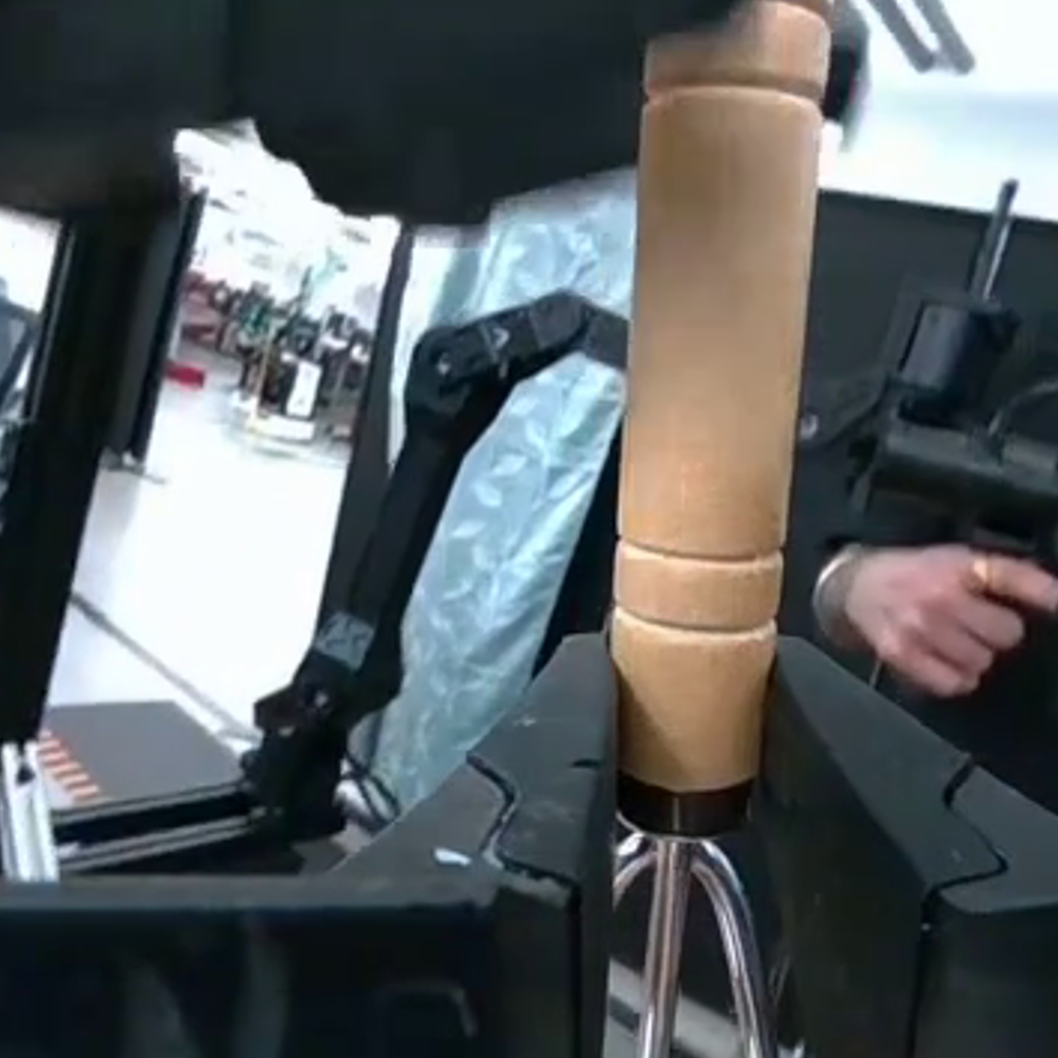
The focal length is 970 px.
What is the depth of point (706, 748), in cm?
9.9
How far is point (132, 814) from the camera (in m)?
0.689
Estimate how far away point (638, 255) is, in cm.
9.2
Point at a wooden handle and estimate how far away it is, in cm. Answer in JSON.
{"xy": [736, 76], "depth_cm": 8.4}
